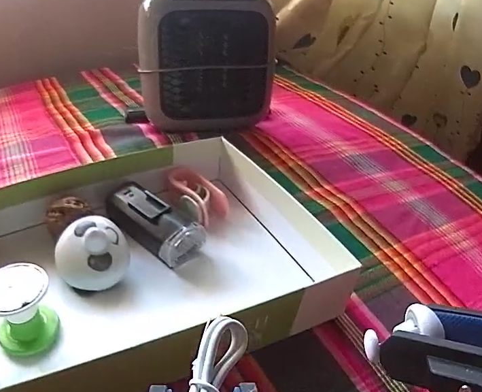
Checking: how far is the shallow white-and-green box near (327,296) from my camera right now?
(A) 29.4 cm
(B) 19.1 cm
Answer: B
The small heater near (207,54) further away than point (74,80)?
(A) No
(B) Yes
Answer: A
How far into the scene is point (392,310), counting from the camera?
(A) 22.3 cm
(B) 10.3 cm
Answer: A
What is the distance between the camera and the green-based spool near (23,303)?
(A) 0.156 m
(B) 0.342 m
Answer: A
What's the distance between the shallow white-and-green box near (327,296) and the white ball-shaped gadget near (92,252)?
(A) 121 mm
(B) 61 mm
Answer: A
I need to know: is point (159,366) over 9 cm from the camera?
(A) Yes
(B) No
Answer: A
